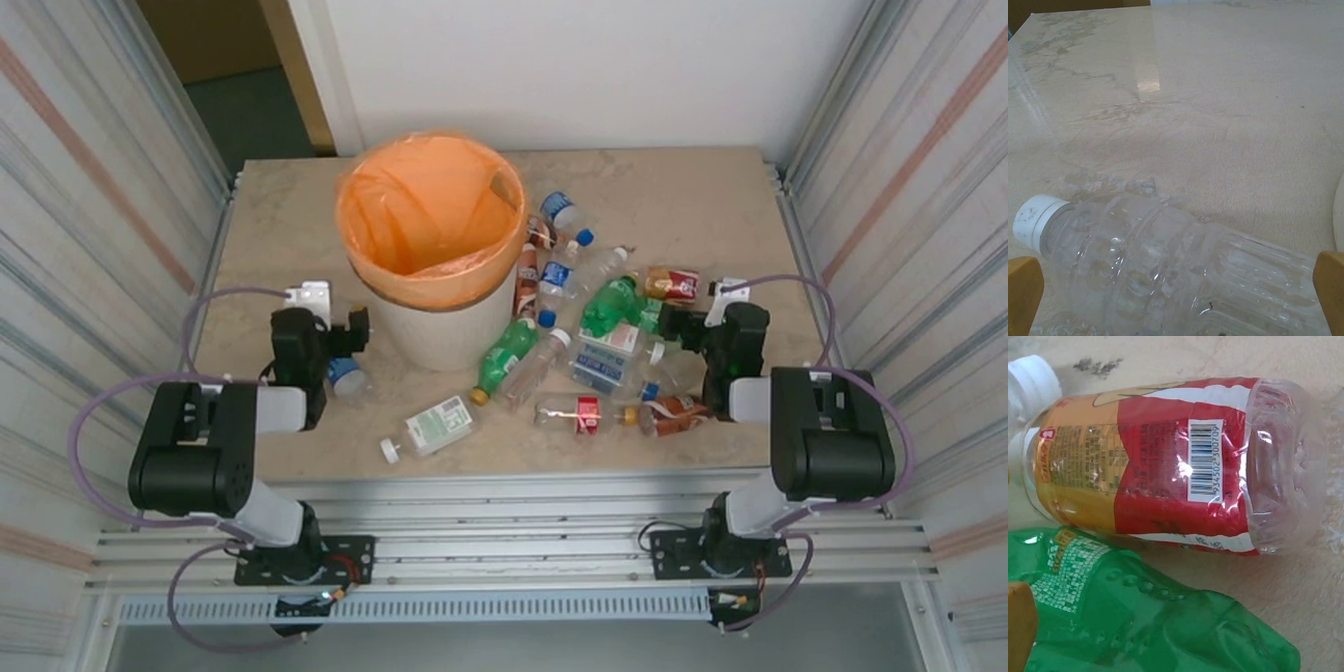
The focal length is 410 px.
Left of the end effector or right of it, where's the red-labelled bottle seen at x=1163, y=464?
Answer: left
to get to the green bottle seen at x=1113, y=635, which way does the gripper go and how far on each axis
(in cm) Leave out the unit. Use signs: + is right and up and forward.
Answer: -4, -2, 1
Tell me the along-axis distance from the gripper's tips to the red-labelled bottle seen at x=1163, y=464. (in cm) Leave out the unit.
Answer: 4
